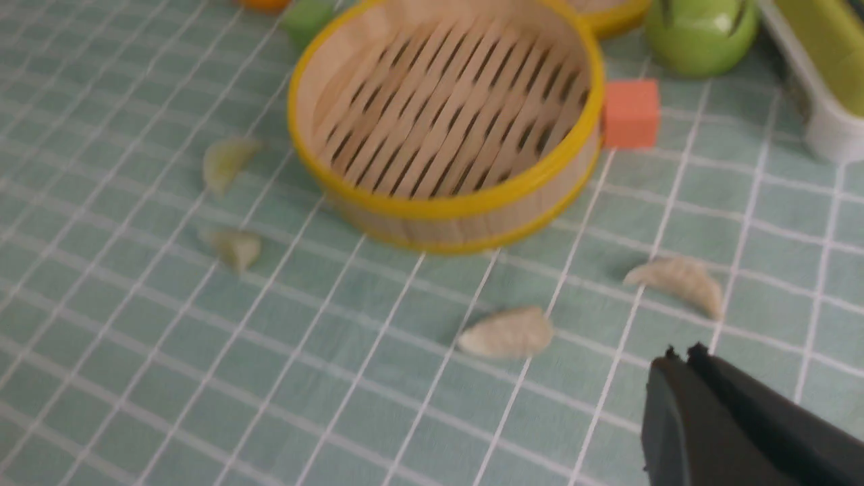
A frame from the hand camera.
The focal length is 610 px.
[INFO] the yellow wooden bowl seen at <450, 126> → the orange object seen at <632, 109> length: 130 millimeters
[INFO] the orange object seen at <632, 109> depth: 422 millimeters
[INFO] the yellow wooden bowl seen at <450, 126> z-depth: 458 millimeters
